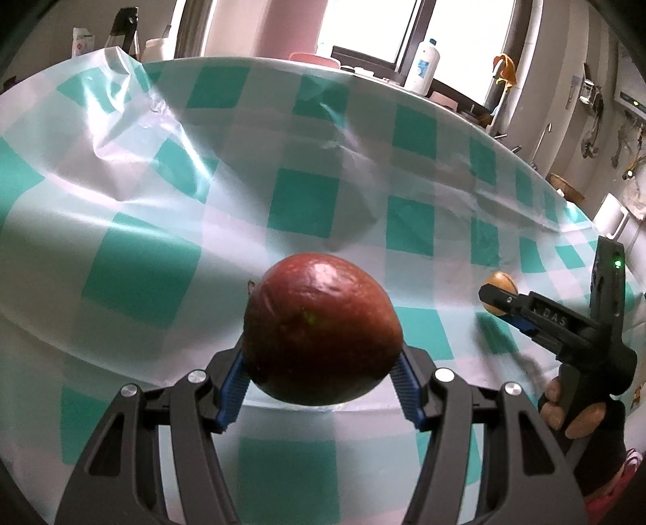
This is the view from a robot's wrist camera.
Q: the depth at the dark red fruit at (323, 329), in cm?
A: I'd say 7.2 centimetres.
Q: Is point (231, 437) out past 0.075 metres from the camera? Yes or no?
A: yes
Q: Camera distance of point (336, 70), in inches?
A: 8.2 inches from the camera.
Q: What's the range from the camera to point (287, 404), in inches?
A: Maybe 5.1 inches.
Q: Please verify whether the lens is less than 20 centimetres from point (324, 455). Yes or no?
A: yes
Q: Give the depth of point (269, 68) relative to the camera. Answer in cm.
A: Roughly 19.2 centimetres.
